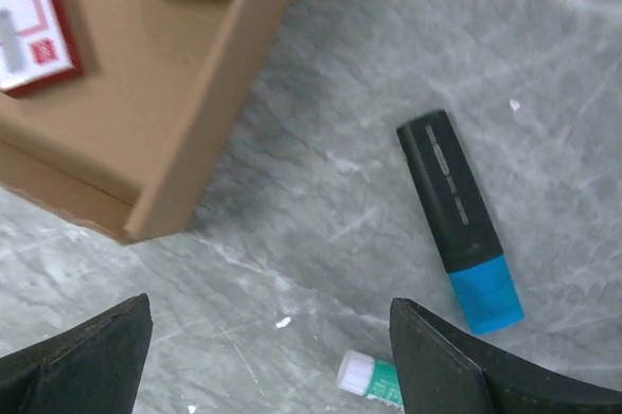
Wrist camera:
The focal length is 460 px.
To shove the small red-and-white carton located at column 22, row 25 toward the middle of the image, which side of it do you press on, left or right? left
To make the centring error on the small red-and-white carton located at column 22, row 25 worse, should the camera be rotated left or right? right
